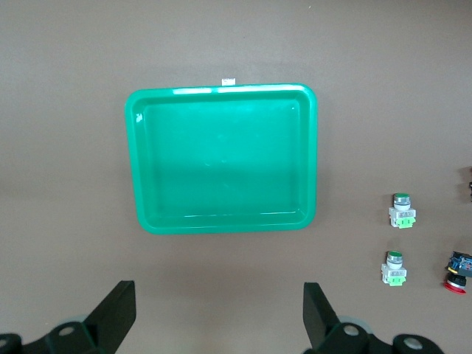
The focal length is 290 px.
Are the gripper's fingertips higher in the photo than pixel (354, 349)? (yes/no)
Yes.
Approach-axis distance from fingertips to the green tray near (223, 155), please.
Something like 15.0 in.
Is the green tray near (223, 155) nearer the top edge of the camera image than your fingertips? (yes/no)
Yes.
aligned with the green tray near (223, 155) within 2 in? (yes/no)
no
